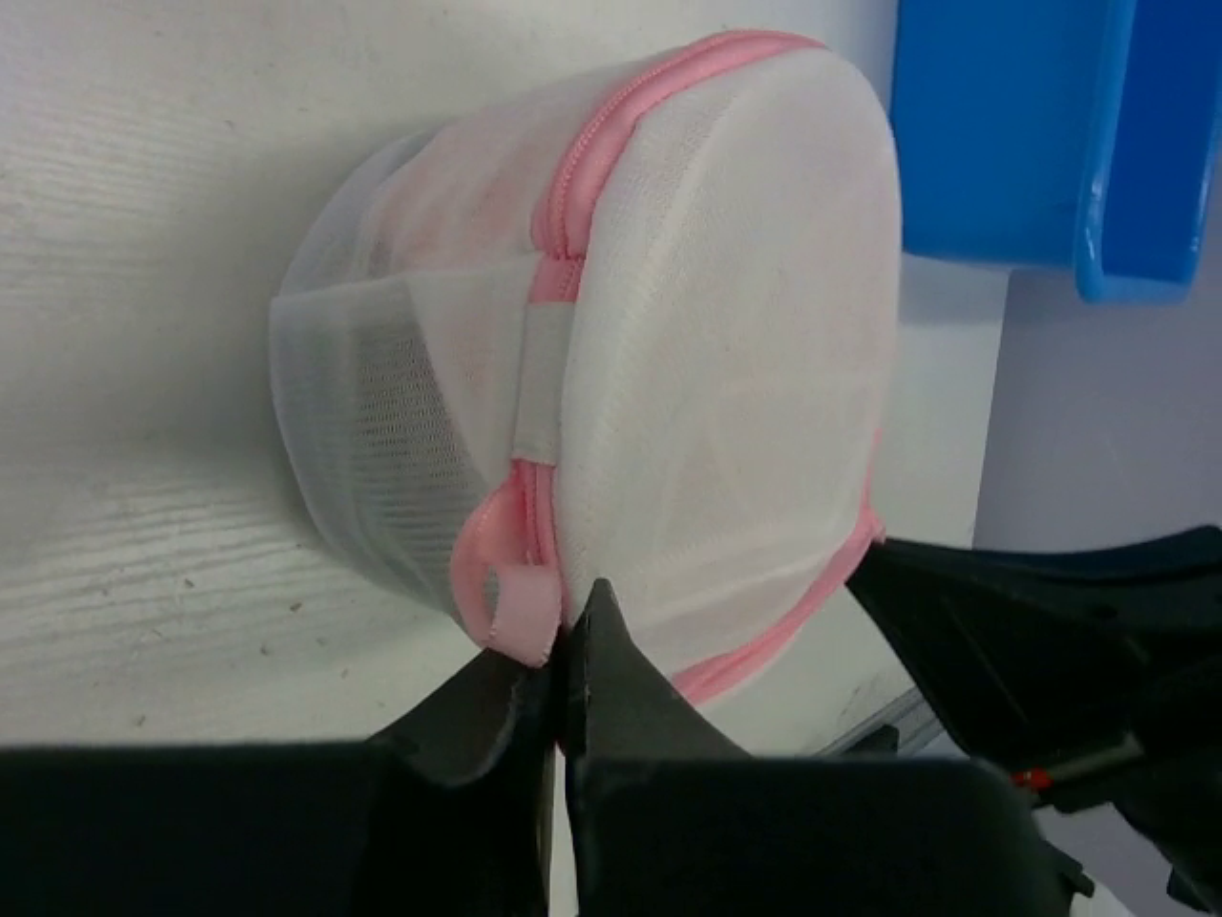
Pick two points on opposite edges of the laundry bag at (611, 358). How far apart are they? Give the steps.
Real size ≈ 18.0 cm
Opposite edges: (271, 337), (889, 376)
Apparent size = √((889 - 271)² + (376 - 337)²) = 619 px
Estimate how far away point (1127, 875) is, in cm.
65.7
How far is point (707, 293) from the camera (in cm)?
15.9
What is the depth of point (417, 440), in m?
0.15
